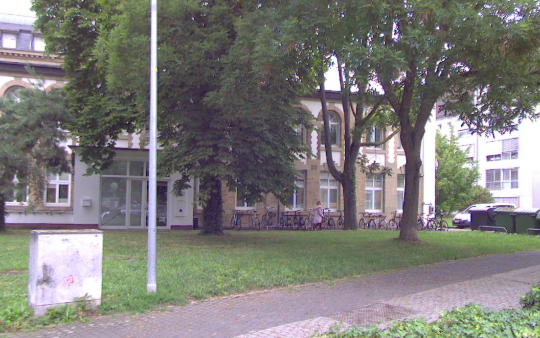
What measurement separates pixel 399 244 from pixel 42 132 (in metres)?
12.2

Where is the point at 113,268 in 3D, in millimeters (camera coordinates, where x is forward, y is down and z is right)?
(8144, 1640, -2685)

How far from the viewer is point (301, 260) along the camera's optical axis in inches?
415

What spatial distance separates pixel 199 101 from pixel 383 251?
238 inches

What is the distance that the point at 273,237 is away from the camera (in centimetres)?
1717

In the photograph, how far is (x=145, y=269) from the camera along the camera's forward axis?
8675mm

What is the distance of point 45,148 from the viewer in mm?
16539

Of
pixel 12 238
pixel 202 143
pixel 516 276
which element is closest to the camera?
pixel 516 276

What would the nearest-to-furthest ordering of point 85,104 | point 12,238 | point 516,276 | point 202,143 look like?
point 516,276 < point 202,143 < point 12,238 < point 85,104

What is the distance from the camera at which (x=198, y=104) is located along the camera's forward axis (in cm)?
1281

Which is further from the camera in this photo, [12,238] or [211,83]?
[12,238]

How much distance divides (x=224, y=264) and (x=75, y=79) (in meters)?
12.0

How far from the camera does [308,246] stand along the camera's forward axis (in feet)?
44.9

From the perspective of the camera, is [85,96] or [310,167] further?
[310,167]

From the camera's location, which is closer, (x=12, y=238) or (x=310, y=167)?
(x=12, y=238)

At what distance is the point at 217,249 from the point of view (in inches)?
495

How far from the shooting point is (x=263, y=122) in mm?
13574

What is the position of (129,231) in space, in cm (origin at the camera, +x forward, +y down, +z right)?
(2033, 257, -598)

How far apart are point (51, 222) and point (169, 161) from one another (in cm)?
1162

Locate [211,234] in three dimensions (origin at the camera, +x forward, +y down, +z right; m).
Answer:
(18.18, 2.39, -2.24)

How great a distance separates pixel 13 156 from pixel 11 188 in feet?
3.95

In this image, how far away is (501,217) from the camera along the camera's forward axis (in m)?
24.8

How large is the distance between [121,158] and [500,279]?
18.2 metres
